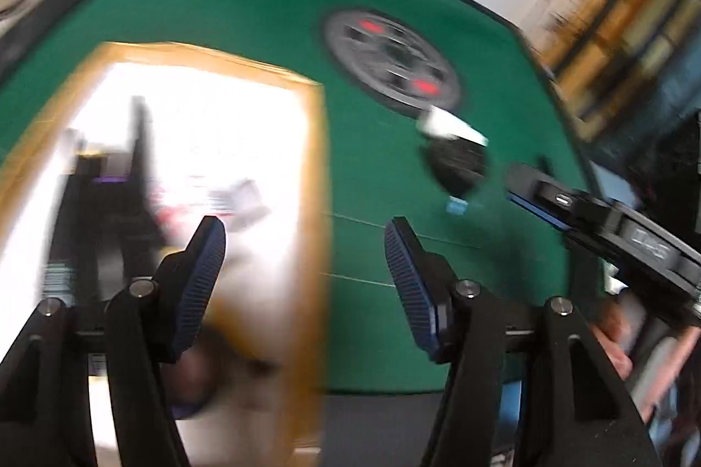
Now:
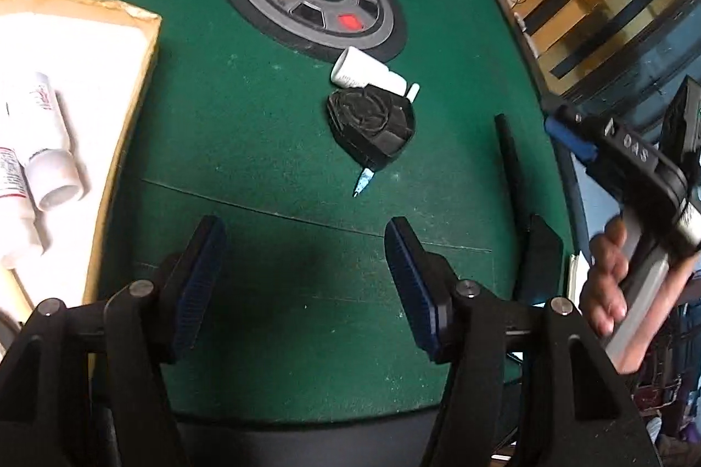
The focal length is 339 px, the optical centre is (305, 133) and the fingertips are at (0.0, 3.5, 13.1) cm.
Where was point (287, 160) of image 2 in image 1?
[399, 191]
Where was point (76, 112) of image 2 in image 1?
[246, 154]
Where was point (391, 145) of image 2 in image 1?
[476, 178]
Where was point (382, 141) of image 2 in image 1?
[469, 175]
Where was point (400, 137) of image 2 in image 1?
[480, 174]
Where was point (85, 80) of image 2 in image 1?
[248, 129]
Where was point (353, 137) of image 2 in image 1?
[448, 173]
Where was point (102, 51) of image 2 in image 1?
[258, 107]
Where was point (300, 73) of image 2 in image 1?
[397, 127]
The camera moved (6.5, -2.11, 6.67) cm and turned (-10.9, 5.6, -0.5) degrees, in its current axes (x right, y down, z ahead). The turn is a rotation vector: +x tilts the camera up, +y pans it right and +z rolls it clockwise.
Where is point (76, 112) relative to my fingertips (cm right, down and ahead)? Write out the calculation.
Same point in image 1: (246, 154)
Lens distortion: too large to triangulate
Depth by eye ≈ 17.0 cm
Right of the camera ≈ -13.8 cm
Down from the camera ≈ -1.3 cm
Offset = (right, down, depth) - fingertips = (-13.8, -1.3, 17.0) - (0.0, 3.5, 13.1) = (-13.8, -4.8, 3.9) cm
Would closing now pinch that exact spot? no
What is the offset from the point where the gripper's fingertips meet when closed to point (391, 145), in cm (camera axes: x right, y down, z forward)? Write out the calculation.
Same point in image 1: (476, 178)
Lens distortion: too large to triangulate
Depth by eye ≈ 22.5 cm
Right of the camera = (x - centre x) · depth / focal length = (391 - 305) · 22.5 / 339 = 5.7 cm
Down from the camera = (y - centre y) · depth / focal length = (145 - 133) · 22.5 / 339 = 0.8 cm
Offset = (right, down, depth) - fingertips = (5.7, 0.8, 22.5) - (0.0, 3.5, 13.1) = (5.7, -2.7, 9.4) cm
Would closing now pinch that exact spot? no
